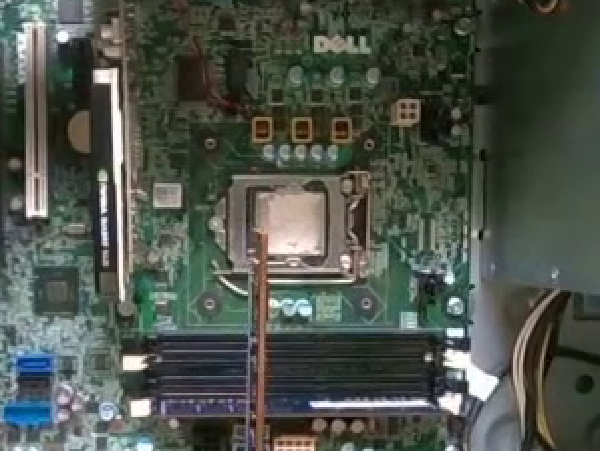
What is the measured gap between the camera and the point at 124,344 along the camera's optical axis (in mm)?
348

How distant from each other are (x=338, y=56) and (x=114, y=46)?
0.394 ft

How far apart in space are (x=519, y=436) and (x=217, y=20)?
0.834ft

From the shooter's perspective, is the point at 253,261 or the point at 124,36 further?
the point at 253,261

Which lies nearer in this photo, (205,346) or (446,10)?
(205,346)

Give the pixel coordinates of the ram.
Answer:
(257, 348)

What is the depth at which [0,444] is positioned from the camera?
0.352m

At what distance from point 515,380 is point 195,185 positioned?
184 millimetres

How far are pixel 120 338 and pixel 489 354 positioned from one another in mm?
183

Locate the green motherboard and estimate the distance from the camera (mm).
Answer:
(354, 74), 384 mm

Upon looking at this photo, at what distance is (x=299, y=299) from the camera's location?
1.240 ft

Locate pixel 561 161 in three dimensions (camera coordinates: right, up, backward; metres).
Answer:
(0.101, 0.024, -0.328)

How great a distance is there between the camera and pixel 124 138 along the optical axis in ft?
0.974

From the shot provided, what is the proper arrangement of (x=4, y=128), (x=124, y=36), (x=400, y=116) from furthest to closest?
(x=400, y=116) → (x=4, y=128) → (x=124, y=36)

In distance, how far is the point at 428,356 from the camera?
383 millimetres

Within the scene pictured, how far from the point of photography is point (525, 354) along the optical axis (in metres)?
0.394

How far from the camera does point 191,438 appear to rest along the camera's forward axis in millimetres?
368

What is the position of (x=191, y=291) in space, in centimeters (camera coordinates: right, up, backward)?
(-5.2, -3.1, -37.0)

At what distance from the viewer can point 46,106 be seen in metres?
0.351

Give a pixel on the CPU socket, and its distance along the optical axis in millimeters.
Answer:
(293, 227), 373 millimeters
